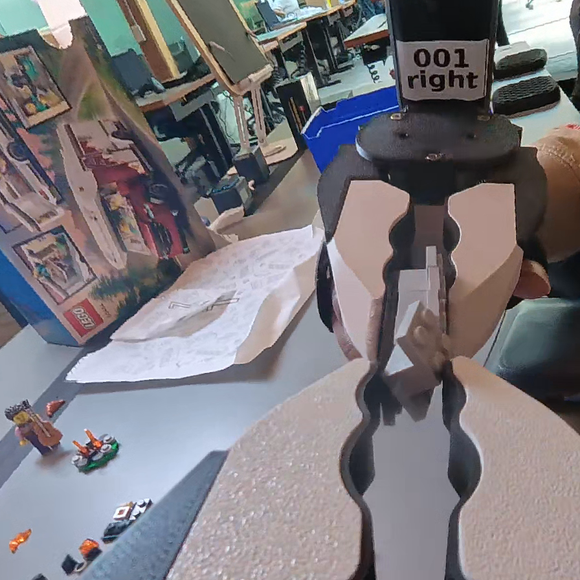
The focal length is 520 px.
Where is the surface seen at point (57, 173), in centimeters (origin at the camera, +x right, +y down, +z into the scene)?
(-21.7, -10.5, 63.1)

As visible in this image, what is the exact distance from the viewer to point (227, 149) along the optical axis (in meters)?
4.42

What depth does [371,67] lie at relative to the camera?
3.17m

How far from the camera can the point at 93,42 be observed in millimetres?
670

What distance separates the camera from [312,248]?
24.45 inches

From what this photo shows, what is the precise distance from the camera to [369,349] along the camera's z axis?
0.16 meters

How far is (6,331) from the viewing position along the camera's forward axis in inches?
130.35

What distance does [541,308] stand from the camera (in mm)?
348

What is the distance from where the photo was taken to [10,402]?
0.57m

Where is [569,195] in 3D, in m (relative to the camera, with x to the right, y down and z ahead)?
(0.174, -0.059, 0.310)

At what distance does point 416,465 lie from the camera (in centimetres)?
28.2
